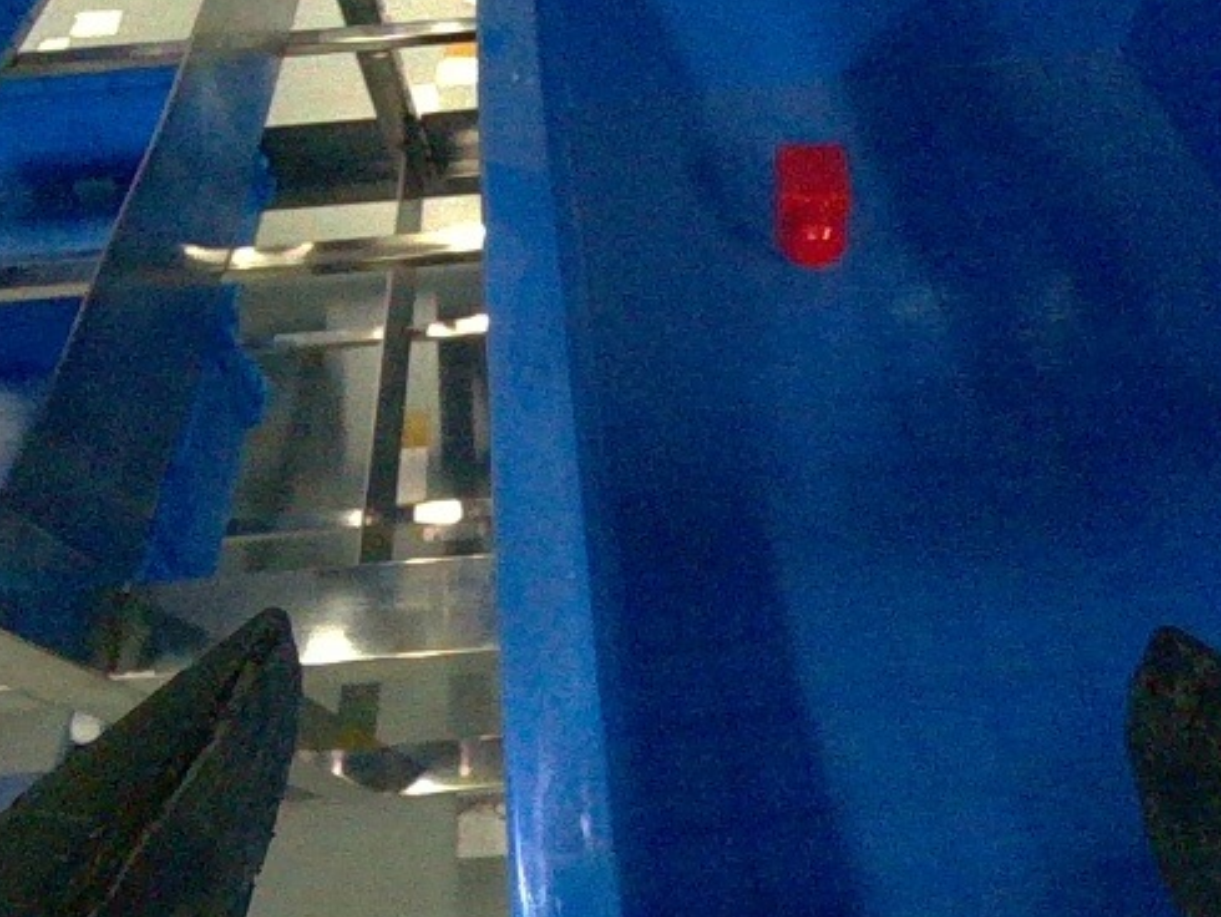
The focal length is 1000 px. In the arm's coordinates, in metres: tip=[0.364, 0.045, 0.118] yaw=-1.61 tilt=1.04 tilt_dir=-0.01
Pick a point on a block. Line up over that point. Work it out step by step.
Block: pixel (811, 208)
Where the gripper would land: (685, 870)
Error right in the picture ≈ 0.061 m
Error up in the picture ≈ 0.278 m
Picture right, in the arm's axes = (cos(yaw), sin(yaw)) = (cos(-1.61), sin(-1.61)) = (-0.039, -0.999)
Picture up, in the arm's axes = (-sin(yaw), cos(yaw)) = (0.999, -0.039)
Move = error right × picture right + error up × picture up = 0.061 × (-0.039, -0.999) + 0.278 × (0.999, -0.039) = (0.275, -0.072) m
Target = tip + move = (0.364, 0.045) + (0.275, -0.072) = (0.639, -0.027) m
Distance to move = √(0.275² + (-0.072)²) = 0.284 m
Lined up before moving (within 0.02 m)? 0.284 ≥ 0.02, so no
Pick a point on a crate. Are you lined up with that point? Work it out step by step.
Crate: pixel (556, 551)
Where the gripper would land: (685, 870)
Error right in the picture ≈ -0.026 m
Error up in the picture ≈ 0.042 m
Picture right, in the arm's axes = (cos(yaw), sin(yaw)) = (cos(-1.61), sin(-1.61)) = (-0.039, -0.999)
Picture up, in the arm's axes = (-sin(yaw), cos(yaw)) = (0.999, -0.039)
Move = error right × picture right + error up × picture up = -0.026 × (-0.039, -0.999) + 0.042 × (0.999, -0.039) = (0.043, 0.024) m
Target = tip + move = (0.364, 0.045) + (0.043, 0.024) = (0.407, 0.069) m
Distance to move = √(0.043² + 0.024²) = 0.049 m
Lined up (within 0.02 m)? 0.049 ≥ 0.02, so no
